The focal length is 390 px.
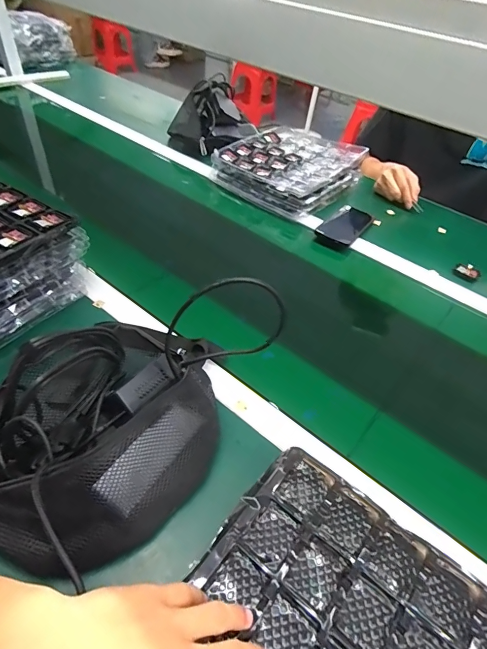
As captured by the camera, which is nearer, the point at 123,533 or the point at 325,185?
the point at 123,533

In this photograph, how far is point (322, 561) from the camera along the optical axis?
0.352 m

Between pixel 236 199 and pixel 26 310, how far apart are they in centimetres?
52.7

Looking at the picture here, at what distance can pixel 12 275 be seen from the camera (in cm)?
48.9

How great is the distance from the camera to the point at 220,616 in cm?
28.6

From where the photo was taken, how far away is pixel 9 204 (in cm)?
56.0

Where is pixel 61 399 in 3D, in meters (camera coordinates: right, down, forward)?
(-0.226, 0.093, 0.484)

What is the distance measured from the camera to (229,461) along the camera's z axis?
1.525 ft

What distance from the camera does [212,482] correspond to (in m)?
0.442

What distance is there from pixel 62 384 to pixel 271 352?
0.277 metres

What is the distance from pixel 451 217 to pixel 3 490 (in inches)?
39.42

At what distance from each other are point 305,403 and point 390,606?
0.241m

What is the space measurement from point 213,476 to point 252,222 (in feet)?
1.921

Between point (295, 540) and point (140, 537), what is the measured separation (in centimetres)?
15.2

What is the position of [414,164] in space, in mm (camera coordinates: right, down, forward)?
(454, -427, 1036)

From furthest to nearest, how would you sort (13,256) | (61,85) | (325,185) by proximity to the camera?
(61,85)
(325,185)
(13,256)

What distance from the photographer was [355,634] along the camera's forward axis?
0.317 meters

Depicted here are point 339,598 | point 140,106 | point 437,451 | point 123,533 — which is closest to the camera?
point 339,598

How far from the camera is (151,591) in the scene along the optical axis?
26.7 cm

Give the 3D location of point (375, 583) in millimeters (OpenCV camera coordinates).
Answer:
(115, 226, 340)

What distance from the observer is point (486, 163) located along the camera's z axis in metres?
0.951

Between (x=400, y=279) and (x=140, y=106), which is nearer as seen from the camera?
(x=400, y=279)

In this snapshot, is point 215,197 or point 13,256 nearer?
point 13,256
